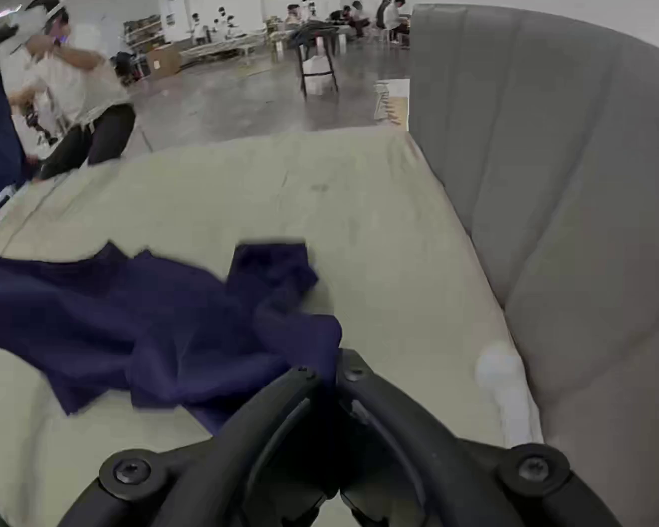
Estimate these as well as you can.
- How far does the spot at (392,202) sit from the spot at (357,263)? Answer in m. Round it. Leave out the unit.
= 0.17
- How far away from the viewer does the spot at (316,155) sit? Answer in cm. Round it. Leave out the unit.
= 70
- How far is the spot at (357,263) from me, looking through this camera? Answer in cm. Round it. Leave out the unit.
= 45
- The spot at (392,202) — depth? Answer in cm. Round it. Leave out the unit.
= 55
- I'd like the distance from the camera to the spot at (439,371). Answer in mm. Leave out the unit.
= 328
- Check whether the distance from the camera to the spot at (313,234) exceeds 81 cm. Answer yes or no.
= no
